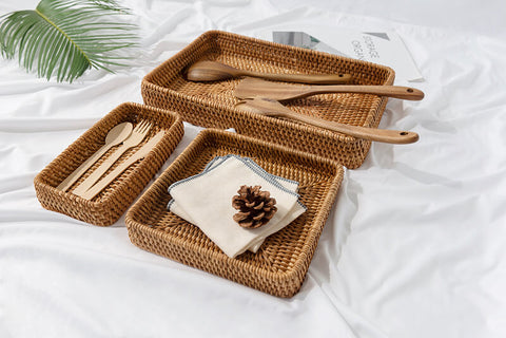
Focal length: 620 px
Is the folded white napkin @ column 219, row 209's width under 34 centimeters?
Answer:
Yes.
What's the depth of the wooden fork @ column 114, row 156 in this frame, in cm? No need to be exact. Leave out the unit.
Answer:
86
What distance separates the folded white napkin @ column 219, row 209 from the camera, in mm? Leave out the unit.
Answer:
765
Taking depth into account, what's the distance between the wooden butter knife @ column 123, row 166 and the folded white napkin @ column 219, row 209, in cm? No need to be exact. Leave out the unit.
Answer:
17
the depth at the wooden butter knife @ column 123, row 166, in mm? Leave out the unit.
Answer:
846
